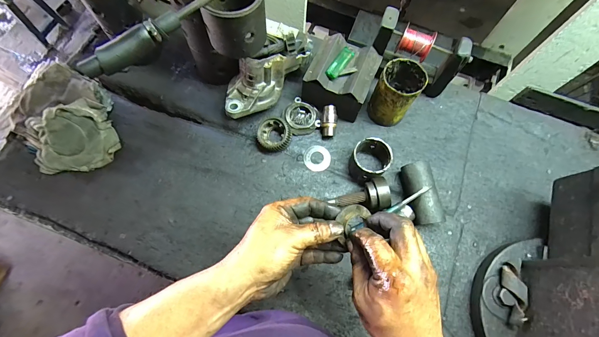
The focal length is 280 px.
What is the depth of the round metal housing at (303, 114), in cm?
56.5
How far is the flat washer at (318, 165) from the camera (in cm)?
54.7
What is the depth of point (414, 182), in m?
0.478
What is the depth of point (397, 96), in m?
0.498
